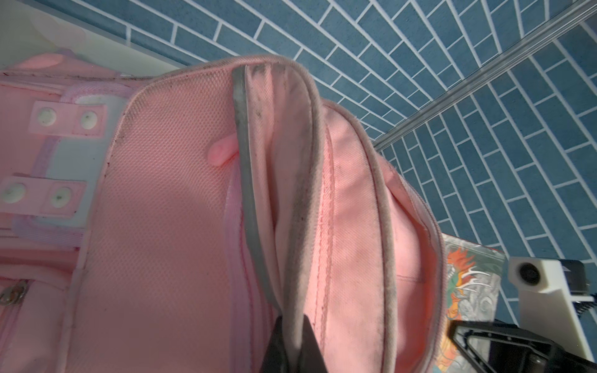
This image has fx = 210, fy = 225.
Operator: Depth check: is point (202, 16) in front of point (349, 264) from the camera's point of view?
Robot: no
Operator: closer to camera: point (84, 135) or point (256, 320)?
Robot: Point (256, 320) is nearer the lens.
Operator: What is the depth value of point (177, 41), in centimetres?
Robot: Approximately 37.9 cm.
Operator: From where this photo was taken, how far away is point (90, 99), in centimetres?
Robot: It's roughly 14.6 cm from the lens.
Operator: How far from point (84, 135) is point (256, 320), in centimetres?
Robot: I get 15.9 cm.
